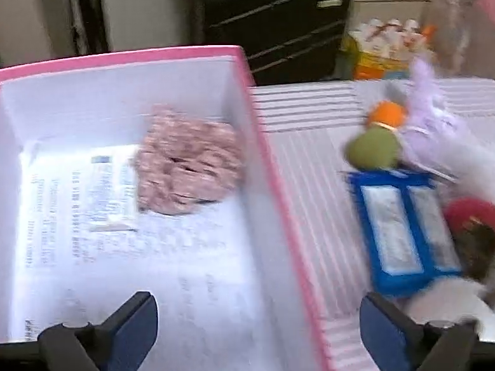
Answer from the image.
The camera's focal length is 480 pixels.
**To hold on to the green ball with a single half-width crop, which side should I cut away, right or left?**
Left

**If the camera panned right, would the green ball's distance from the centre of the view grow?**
No

